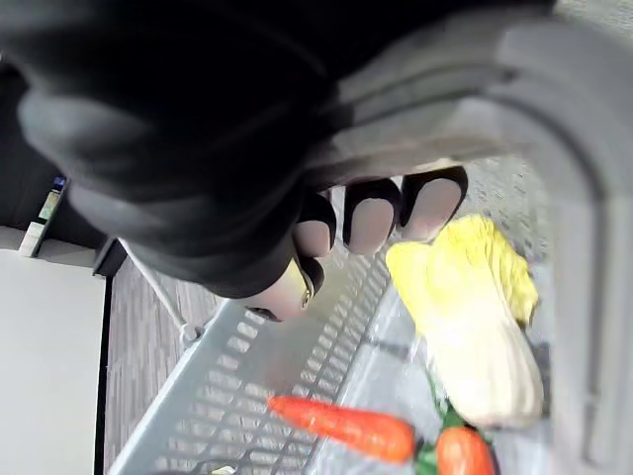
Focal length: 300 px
I want the depth gap: how far behind the grey basket handle at pixel (584,247) is point (444,180) (metres)? Answer in a sentence. Along the optical axis, point (444,180) is offset behind the grey basket handle at pixel (584,247) by 0.025 metres.
Give me the range from the camera to point (152,267). (Unit: metres) Tell me briefly. The camera's distance to point (152,267) comes out to 0.077 metres.
Guess how far point (406,80) is from the lens. (Unit: metres) Tell me briefly. In camera coordinates, point (406,80) has a depth of 0.056 metres.
